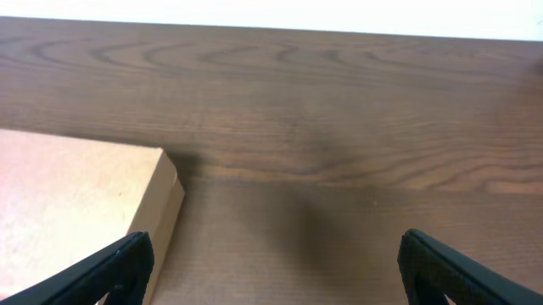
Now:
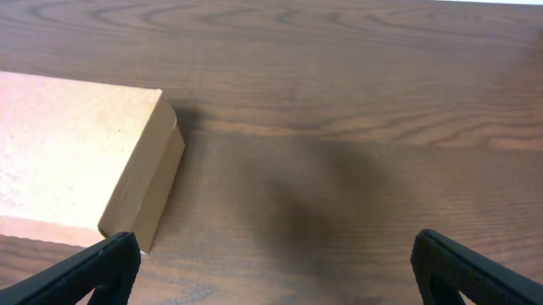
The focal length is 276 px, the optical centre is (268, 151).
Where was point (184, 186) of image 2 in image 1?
[184, 237]
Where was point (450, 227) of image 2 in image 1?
hidden
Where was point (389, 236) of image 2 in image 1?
[389, 289]
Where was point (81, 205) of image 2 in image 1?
hidden
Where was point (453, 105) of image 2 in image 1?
[450, 146]
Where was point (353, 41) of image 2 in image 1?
[350, 80]
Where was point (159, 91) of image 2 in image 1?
[160, 150]
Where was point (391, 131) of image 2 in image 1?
[390, 175]
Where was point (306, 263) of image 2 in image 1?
out of view
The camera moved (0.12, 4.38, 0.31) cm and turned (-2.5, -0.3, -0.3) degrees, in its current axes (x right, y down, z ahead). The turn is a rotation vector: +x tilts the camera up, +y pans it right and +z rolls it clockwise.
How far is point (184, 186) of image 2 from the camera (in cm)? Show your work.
Same point in image 1: (184, 237)
Lens distortion: small
Corrected for the turn = (184, 237) rotated by (2.5, 0.3, 0.3) degrees = (186, 223)
Parallax in y = 223 − 186 = 37 px
Pixels from centre = 223 − 151 = 72 px
Depth = (focal length × move down − pixels from centre × move ahead) ÷ parallax = (276 × 4.38 − 72 × 0.31) ÷ 37 = (1208.88 − 22.32) ÷ 37 = 1186.56 ÷ 37 = 32.1 cm
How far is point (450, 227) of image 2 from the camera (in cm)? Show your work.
Same point in image 1: hidden, so can't triangulate
Estimated depth ≈ 30.0 cm
